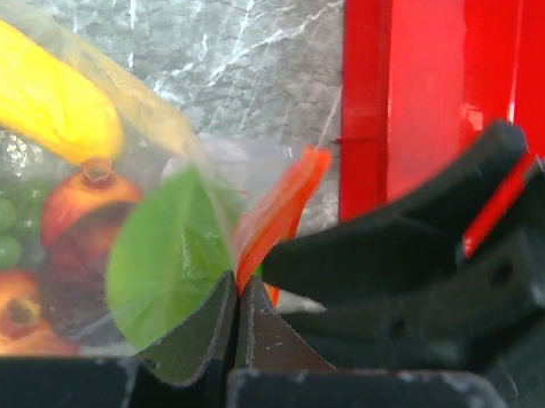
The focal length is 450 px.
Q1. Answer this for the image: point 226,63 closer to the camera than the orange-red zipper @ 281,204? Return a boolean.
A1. false

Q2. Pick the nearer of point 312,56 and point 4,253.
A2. point 4,253

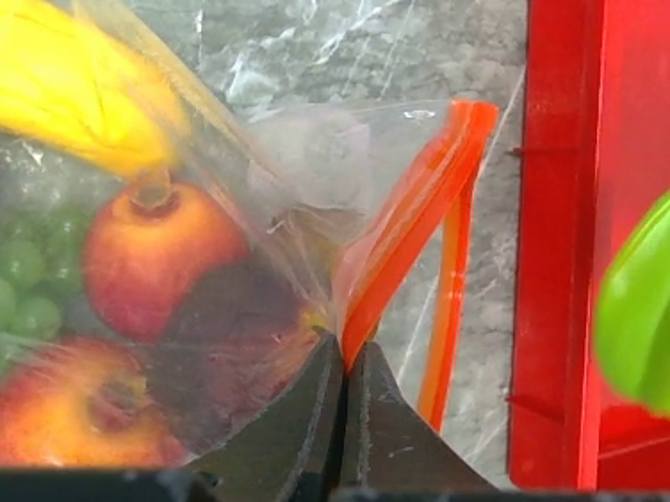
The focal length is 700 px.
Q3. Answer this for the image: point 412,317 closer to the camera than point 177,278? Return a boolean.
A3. false

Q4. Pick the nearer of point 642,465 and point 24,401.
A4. point 24,401

